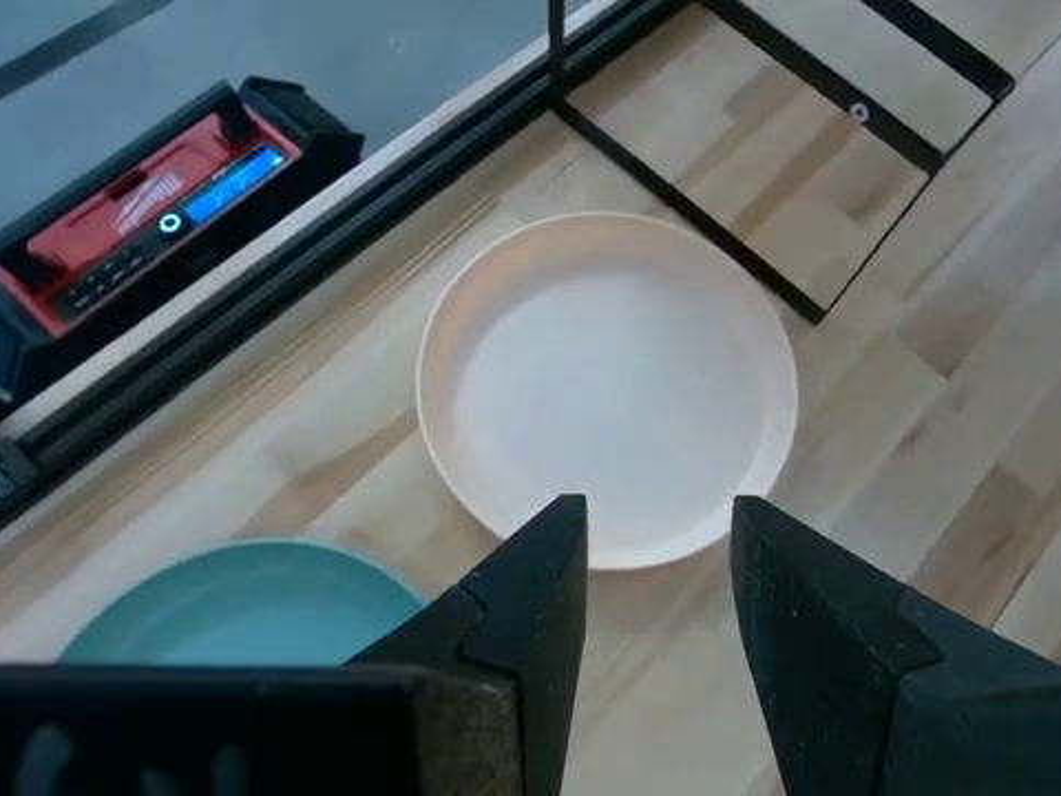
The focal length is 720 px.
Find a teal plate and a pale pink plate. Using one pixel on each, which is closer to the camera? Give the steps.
Teal plate: at (272, 600), depth ~ 31.7 cm
Pale pink plate: at (606, 363), depth ~ 37.3 cm
Comparison: 31.7 < 37.3
Closer: teal plate
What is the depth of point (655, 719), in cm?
31.6
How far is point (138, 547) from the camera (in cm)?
32.3
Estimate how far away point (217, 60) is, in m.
1.488
